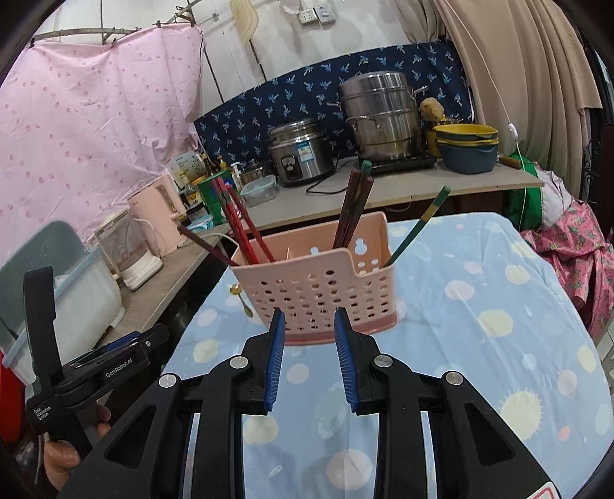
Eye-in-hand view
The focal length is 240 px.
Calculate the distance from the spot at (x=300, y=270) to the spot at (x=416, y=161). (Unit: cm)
Around 69.4 centimeters.

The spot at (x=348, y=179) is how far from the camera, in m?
That's 0.835 meters.

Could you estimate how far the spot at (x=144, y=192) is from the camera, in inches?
Around 23.8 inches.

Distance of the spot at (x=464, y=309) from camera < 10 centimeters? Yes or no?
No.

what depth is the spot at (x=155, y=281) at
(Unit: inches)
Roughly 21.9 inches from the viewpoint.

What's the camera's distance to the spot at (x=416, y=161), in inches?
The camera is 28.2 inches from the spot at (x=416, y=161).

